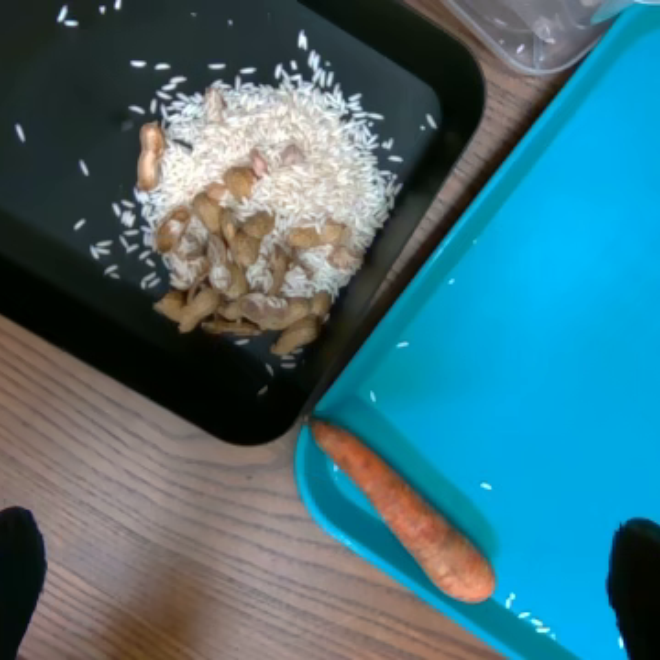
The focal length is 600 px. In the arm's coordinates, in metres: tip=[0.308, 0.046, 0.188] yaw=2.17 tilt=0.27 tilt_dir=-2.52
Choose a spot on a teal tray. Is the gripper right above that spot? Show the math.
Teal tray: pixel (633, 360)
Going straight down, the gripper lands at: (329, 334)
Offset right in the image ≈ 0.145 m
Offset up in the image ≈ -0.012 m
Image right, in the arm's axes = (cos(yaw), sin(yaw)) = (cos(2.17), sin(2.17)) = (-0.564, 0.826)
Image up, in the arm's axes = (-sin(yaw), cos(yaw)) = (-0.826, -0.564)
Move = offset right × image right + offset up × image up = 0.145 × (-0.564, 0.826) + (-0.012) × (-0.826, -0.564) = (-0.072, 0.127) m
Target = tip + move = (0.308, 0.046) + (-0.072, 0.127) = (0.236, 0.173) m
Length of the move = √((-0.072)² + 0.127²) = 0.146 m
Lined up (within 0.02 m)? 0.146 ≥ 0.02, so no
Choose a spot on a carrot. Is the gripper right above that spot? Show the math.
Carrot: pixel (455, 565)
Going straight down, the gripper lands at: (329, 334)
Offset right in the image ≈ 0.060 m
Offset up in the image ≈ -0.107 m
Image right, in the arm's axes = (cos(yaw), sin(yaw)) = (cos(2.17), sin(2.17)) = (-0.564, 0.826)
Image up, in the arm's axes = (-sin(yaw), cos(yaw)) = (-0.826, -0.564)
Move = offset right × image right + offset up × image up = 0.060 × (-0.564, 0.826) + (-0.107) × (-0.826, -0.564) = (0.055, 0.110) m
Target = tip + move = (0.308, 0.046) + (0.055, 0.110) = (0.363, 0.156) m
Length of the move = √(0.055² + 0.110²) = 0.123 m
Lined up (within 0.02 m)? 0.123 ≥ 0.02, so no
